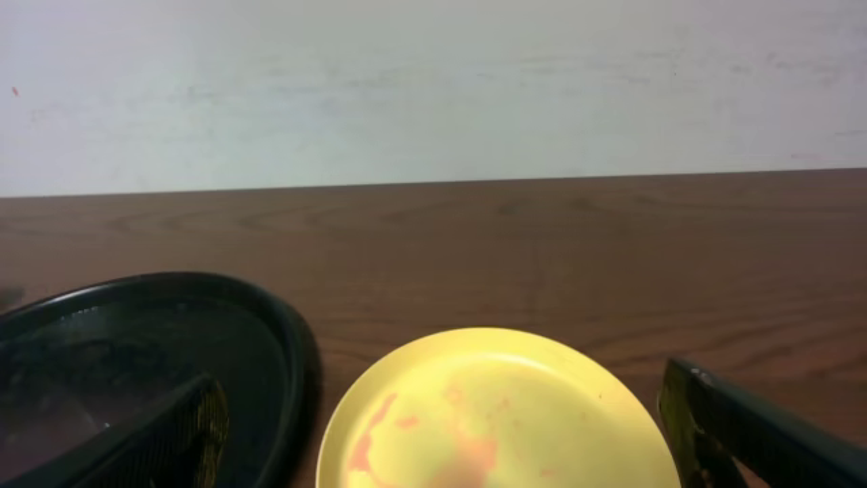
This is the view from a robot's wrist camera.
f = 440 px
In this picture, the plate seen at (x=515, y=405) is left of the gripper or right?
Right

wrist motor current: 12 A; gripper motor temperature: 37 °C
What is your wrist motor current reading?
12 A

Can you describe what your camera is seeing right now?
A yellow plate with reddish smears and a round, dark, rimmed dish or tray sit on a brown wood-grain surface in front of a pale wall, with my dark gripper fingers at the lower edges.

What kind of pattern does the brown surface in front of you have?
It has a wood-grain pattern.

Do you need to move left to be aligned with the tray seen at (x=293, y=354)?
Yes

